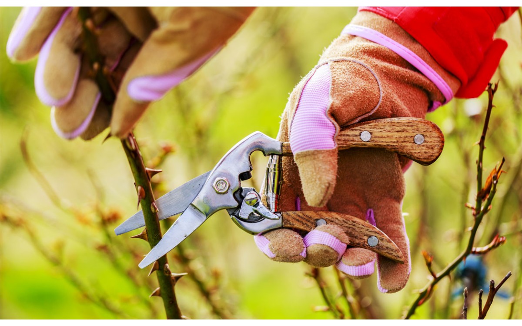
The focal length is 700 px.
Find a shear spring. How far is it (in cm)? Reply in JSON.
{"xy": [273, 182], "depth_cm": 41.2}
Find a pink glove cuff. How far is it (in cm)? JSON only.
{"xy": [405, 57], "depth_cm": 41.9}
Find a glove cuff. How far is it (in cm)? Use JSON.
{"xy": [405, 51], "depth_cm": 41.9}
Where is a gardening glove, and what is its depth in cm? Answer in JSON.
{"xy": [353, 170], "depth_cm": 42.0}
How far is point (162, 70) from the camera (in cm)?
34.8
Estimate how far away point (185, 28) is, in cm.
34.6
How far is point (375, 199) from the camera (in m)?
0.42
